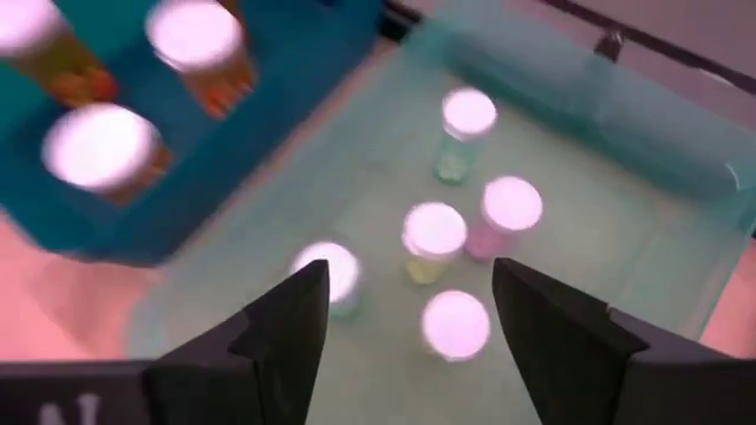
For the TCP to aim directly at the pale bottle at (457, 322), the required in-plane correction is 2.3 centimeters right and 4.5 centimeters down.
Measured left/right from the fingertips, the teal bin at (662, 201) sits 16.3 centimeters right.
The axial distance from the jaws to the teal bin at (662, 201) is 12.4 centimeters.
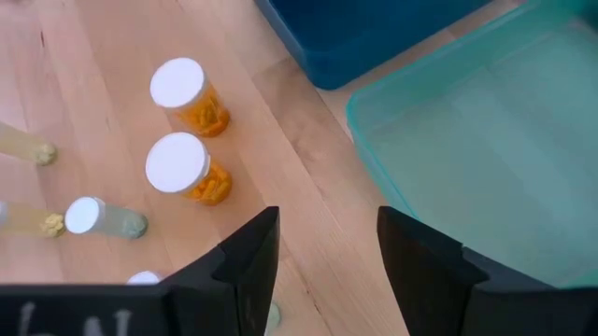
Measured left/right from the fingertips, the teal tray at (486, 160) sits 14.0 centimeters right.
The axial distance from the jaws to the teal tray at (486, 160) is 13.3 centimeters.
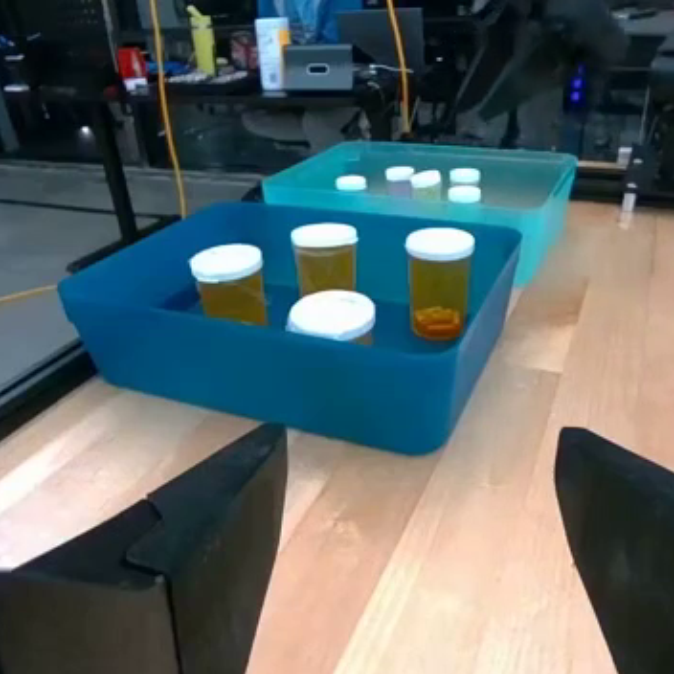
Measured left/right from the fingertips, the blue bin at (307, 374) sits 4.3 centimeters left.
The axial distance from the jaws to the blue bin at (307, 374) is 20.1 centimeters.
